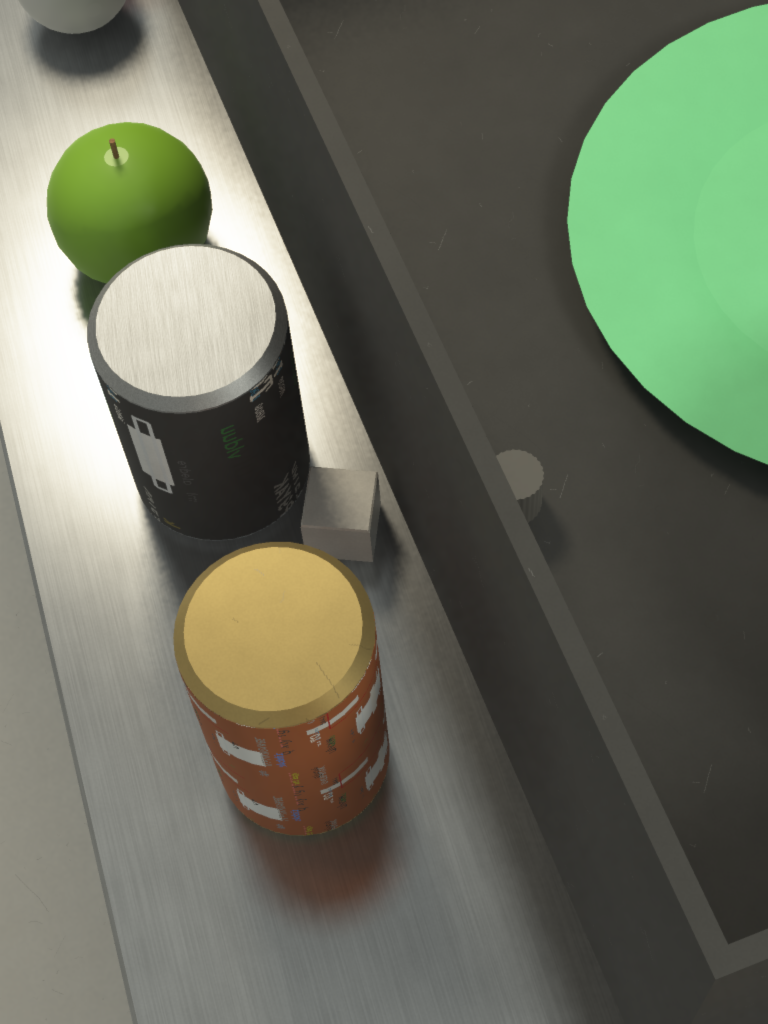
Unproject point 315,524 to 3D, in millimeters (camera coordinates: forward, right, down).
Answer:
(682, -27, 5)

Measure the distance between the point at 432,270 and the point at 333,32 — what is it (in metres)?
0.149

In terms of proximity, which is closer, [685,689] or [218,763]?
[218,763]

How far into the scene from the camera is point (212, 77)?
82.4 cm

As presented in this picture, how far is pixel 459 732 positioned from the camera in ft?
2.192

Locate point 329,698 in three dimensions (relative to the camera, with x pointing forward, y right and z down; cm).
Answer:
(54.8, -1.7, 5.9)

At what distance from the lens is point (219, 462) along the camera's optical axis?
0.651 m

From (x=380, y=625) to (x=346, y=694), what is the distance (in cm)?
14.1

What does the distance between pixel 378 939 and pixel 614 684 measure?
0.134 metres

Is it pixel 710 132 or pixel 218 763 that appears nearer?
pixel 218 763

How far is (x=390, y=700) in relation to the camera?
675mm

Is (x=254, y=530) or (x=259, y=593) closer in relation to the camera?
(x=259, y=593)

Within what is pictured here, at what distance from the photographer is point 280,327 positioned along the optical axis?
0.629 metres

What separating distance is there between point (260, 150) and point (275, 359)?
162mm

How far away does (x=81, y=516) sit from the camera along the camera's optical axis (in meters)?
0.720

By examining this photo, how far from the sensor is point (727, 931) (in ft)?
2.051

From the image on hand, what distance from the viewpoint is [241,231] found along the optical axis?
2.575ft

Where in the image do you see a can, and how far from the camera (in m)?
(286, 685), 0.549 m
